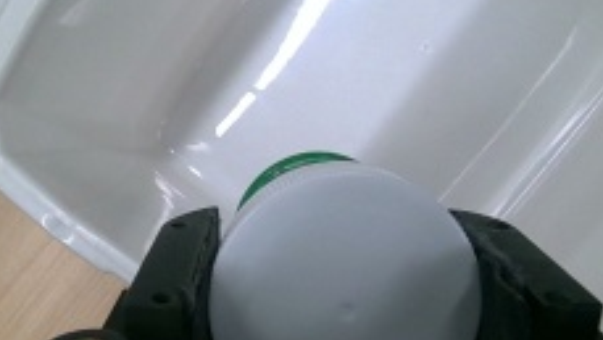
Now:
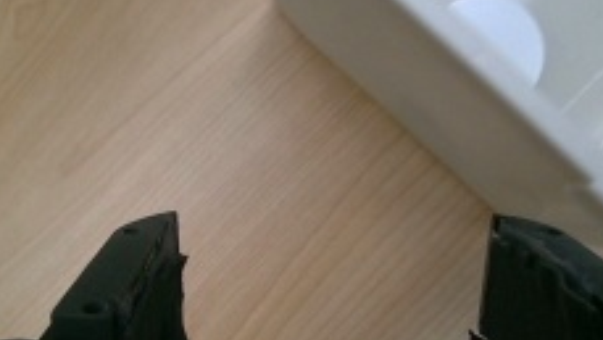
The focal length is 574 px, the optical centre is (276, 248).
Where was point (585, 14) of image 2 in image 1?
[439, 136]
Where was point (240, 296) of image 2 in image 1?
out of view
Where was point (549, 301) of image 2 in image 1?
on the gripper
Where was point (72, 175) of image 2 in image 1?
out of view
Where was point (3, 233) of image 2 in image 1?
out of view
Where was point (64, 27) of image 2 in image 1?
out of view
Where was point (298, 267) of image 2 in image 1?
out of view
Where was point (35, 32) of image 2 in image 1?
out of view
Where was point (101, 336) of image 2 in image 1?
on the gripper
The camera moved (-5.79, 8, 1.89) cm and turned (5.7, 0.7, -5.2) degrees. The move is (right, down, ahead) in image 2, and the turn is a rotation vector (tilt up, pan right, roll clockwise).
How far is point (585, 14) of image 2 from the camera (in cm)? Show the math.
In image 1: (439, 136)
Lens distortion: small
With the camera's turn undone = (439, 136) rotated by (-5.7, -0.7, 5.2) degrees = (436, 209)
Parallax in y = 209 - 14 = 195 px
Pixels from centre = 209 - 248 = -39 px
Depth = (focal length * move down - pixels from centre * move ahead) / parallax = (574 * 8 - (-39) * 1.89) / 195 = (4592 - (-73.71)) / 195 = 4665.71 / 195 = 23.9 cm
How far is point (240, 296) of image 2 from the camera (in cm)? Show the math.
In image 1: out of view, so can't triangulate
Depth by eye ~ 25.2 cm
